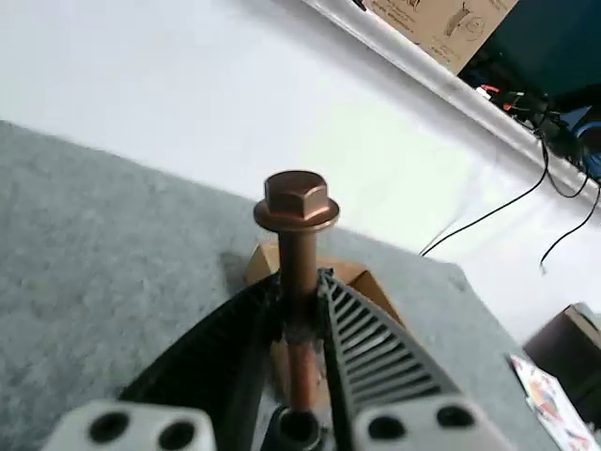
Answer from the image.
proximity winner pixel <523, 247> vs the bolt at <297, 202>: the bolt at <297, 202>
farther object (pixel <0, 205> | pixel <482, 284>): pixel <482, 284>
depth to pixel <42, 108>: 42 cm
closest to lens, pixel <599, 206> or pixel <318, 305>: pixel <318, 305>
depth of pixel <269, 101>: 49 cm
